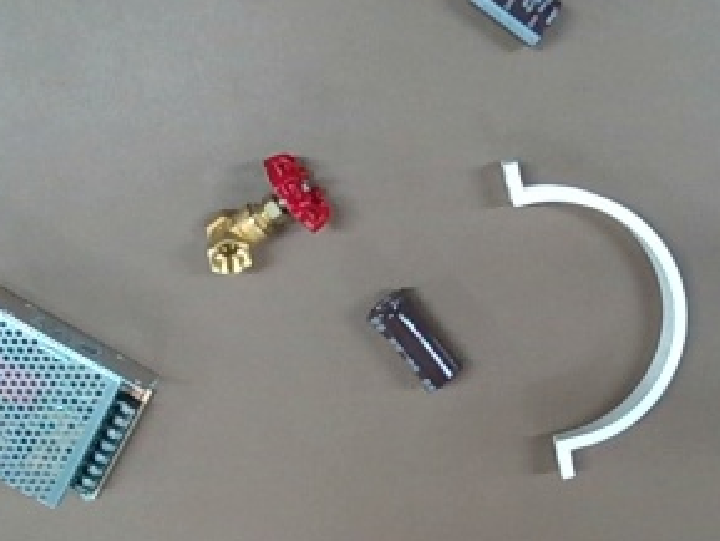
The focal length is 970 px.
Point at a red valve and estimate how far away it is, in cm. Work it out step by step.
Pixel: (295, 188)
Opposite edges: (272, 157), (322, 226)
Apparent size = √((322 - 272)² + (226 - 157)²) = 85 px
True size ≈ 4.8 cm
Distance from the camera = focal length · true size / apparent size = 970 · 4.8 / 85 = 54.8 cm
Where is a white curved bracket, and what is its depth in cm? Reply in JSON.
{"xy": [594, 432], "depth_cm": 60.1}
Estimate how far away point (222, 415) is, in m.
0.624
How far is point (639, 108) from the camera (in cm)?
57.2
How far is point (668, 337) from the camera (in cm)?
58.6
